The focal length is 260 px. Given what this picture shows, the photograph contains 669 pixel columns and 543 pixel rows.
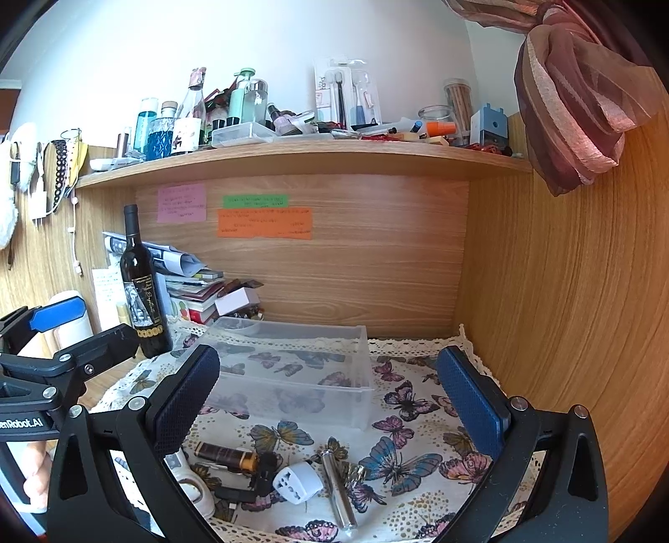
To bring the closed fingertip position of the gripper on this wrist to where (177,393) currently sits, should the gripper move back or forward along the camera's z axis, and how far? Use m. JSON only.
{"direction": "back", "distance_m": 0.060}

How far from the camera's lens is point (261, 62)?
41.6 cm

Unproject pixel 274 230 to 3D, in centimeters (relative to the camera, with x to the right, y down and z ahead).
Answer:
(-10.8, -9.5, 50.8)

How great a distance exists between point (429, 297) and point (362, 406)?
0.316m

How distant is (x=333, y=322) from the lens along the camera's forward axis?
0.551 meters

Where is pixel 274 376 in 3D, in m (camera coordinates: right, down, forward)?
(-0.088, 0.161, 0.392)

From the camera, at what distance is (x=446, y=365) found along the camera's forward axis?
9.9 centimetres

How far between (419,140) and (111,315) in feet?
2.108

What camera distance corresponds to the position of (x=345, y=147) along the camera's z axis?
0.842 feet

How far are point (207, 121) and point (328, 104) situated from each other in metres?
0.239

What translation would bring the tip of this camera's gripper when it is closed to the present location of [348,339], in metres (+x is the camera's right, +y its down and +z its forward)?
(0.036, 0.079, 0.345)

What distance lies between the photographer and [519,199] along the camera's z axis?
274mm

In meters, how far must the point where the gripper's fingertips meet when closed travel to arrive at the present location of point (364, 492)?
0.201

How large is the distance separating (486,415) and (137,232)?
504 millimetres

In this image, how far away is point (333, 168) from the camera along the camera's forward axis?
388mm

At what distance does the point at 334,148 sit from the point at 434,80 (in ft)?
1.284

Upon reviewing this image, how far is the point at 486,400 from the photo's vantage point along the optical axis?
6.5 cm

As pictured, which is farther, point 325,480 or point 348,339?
point 348,339

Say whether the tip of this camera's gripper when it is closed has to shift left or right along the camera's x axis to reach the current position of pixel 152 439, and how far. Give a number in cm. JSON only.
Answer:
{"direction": "left", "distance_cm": 5.2}

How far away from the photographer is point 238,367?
0.405m

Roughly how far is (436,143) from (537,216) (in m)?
0.156

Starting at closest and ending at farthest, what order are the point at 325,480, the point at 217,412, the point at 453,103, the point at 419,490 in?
1. the point at 419,490
2. the point at 325,480
3. the point at 217,412
4. the point at 453,103

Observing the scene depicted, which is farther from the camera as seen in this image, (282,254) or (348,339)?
(282,254)

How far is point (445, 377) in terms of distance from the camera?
0.097 metres

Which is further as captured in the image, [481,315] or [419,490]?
[481,315]

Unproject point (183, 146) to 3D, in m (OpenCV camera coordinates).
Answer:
(-0.209, -0.189, 0.296)

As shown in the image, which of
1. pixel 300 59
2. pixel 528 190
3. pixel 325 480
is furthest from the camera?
pixel 300 59
